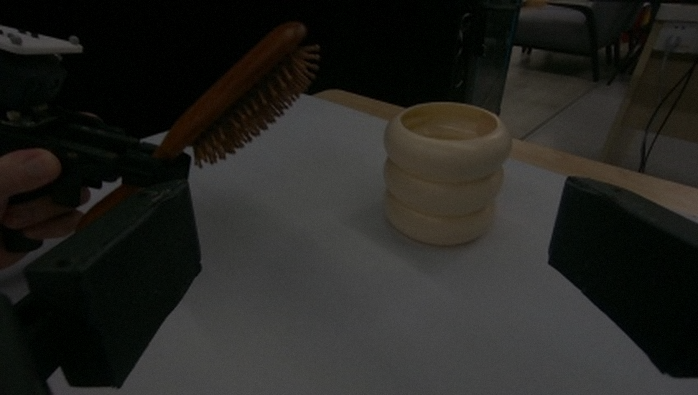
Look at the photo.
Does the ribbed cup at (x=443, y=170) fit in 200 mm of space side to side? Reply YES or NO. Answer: YES
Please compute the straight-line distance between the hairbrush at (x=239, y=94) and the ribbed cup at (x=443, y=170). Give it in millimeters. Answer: 154 mm
